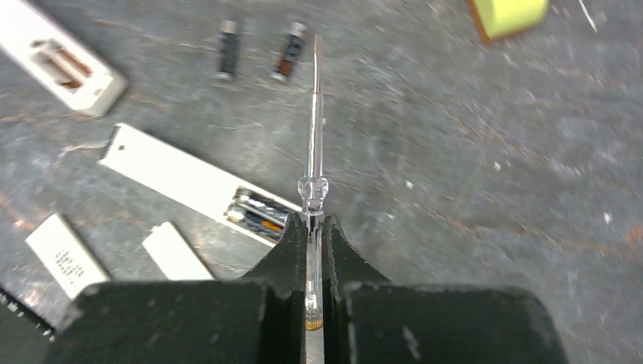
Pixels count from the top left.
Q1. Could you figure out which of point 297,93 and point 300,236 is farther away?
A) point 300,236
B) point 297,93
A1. B

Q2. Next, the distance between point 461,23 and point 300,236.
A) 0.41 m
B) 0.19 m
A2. B

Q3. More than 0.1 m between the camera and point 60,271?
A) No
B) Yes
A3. B

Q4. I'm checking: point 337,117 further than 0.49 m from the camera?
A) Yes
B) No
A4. B

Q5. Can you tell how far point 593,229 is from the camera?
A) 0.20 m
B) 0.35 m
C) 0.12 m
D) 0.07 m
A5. A

